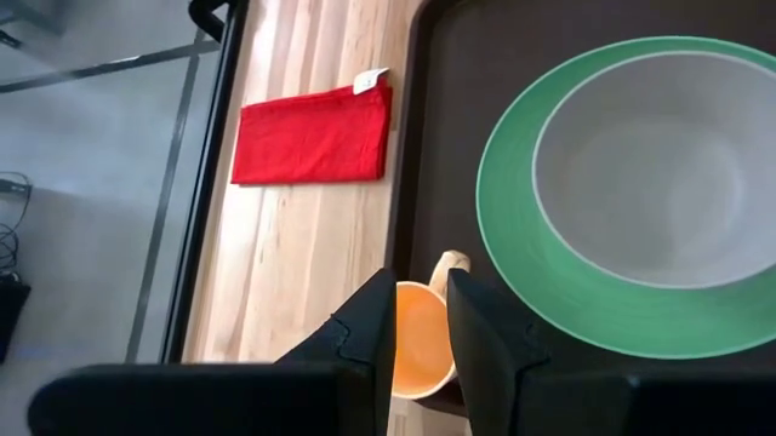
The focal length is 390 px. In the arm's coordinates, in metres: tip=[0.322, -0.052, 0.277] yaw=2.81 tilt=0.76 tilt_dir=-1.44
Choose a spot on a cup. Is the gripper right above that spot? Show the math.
Cup: at (417, 345)
Where the gripper would land: (523, 331)
Offset right in the image ≈ -0.080 m
Offset up in the image ≈ -0.012 m
Image right, in the arm's axes = (cos(yaw), sin(yaw)) = (cos(2.81), sin(2.81)) = (-0.946, 0.326)
Image up, in the arm's axes = (-sin(yaw), cos(yaw)) = (-0.326, -0.946)
Move = offset right × image right + offset up × image up = -0.080 × (-0.946, 0.326) + (-0.012) × (-0.326, -0.946) = (0.080, -0.015) m
Goal = tip + move = (0.322, -0.052) + (0.080, -0.015) = (0.402, -0.067) m
Distance to move = √(0.080² + (-0.015)²) = 0.081 m
Lined up (within 0.02 m)? 0.081 ≥ 0.02, so no
